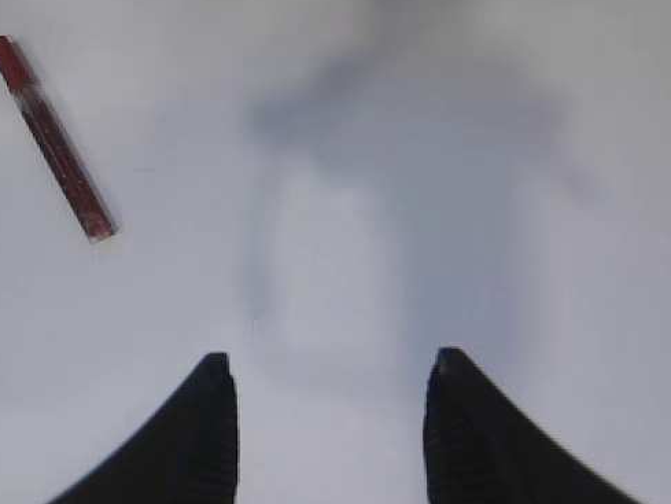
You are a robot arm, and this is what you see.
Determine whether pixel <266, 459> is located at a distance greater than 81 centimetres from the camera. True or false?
false
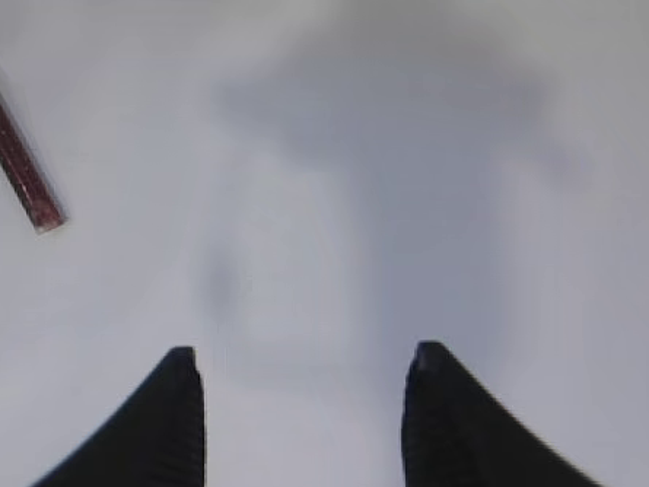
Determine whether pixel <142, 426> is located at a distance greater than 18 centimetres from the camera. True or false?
false
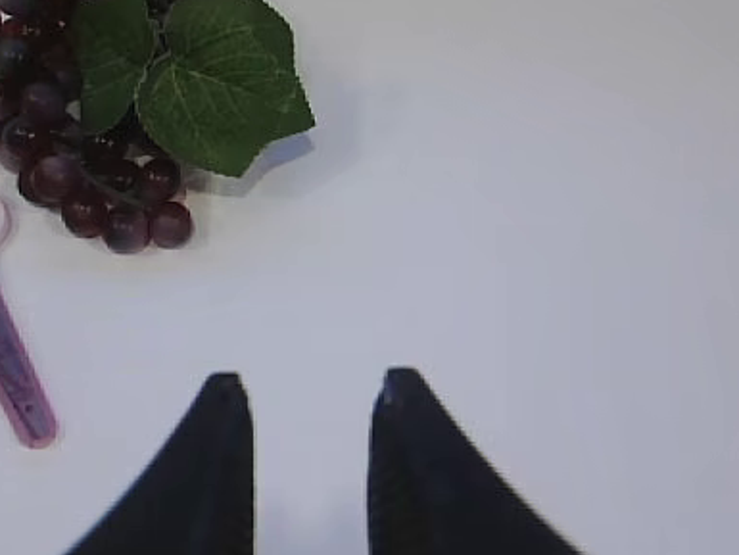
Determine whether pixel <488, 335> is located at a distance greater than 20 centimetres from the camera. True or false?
true
